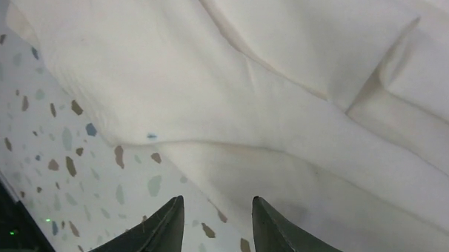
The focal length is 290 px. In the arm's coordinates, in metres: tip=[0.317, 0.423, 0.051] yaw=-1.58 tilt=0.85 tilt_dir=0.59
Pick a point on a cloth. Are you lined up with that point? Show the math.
Cloth: pixel (188, 72)
Going straight down, the gripper lands at: (250, 187)
Error right in the picture ≈ -0.043 m
Error up in the picture ≈ 0.071 m
Picture right, in the arm's axes = (cos(yaw), sin(yaw)) = (cos(-1.58), sin(-1.58)) = (-0.009, -1.000)
Picture up, in the arm's axes = (-sin(yaw), cos(yaw)) = (1.000, -0.009)
Move = error right × picture right + error up × picture up = -0.043 × (-0.009, -1.000) + 0.071 × (1.000, -0.009) = (0.071, 0.042) m
New position = tip + move = (0.317, 0.423) + (0.071, 0.042) = (0.388, 0.465) m
Distance to move = √(0.071² + 0.042²) = 0.082 m
Lined up (within 0.02 m)? 0.082 ≥ 0.02, so no
